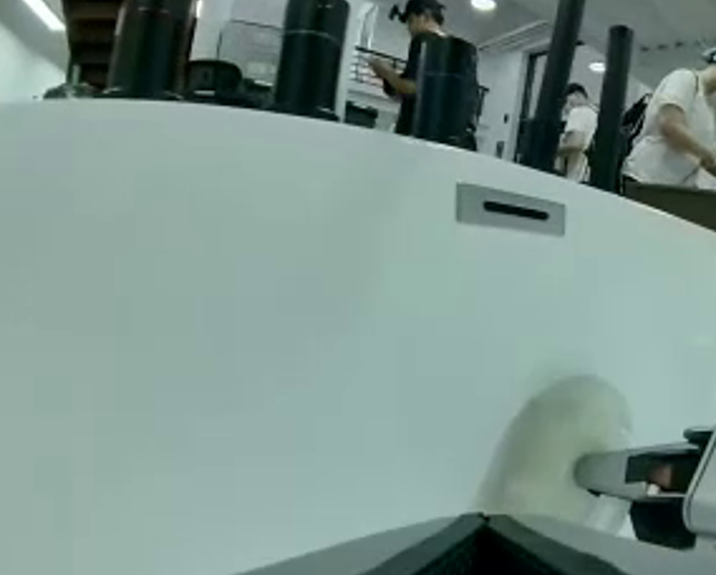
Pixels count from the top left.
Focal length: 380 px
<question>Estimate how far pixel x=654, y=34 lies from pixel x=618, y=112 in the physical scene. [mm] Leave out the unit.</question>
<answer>4410</answer>
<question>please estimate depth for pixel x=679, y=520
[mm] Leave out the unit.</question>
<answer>140</answer>
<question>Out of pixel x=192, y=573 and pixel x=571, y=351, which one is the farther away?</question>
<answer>pixel x=571, y=351</answer>
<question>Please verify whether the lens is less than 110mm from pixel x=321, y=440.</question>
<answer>nope</answer>
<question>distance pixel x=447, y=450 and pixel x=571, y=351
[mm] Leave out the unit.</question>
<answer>152</answer>
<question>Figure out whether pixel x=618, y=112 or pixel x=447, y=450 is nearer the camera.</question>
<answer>pixel x=447, y=450</answer>
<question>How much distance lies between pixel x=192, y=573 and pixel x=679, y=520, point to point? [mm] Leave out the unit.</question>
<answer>321</answer>
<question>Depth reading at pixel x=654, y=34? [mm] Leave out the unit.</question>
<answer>2804</answer>
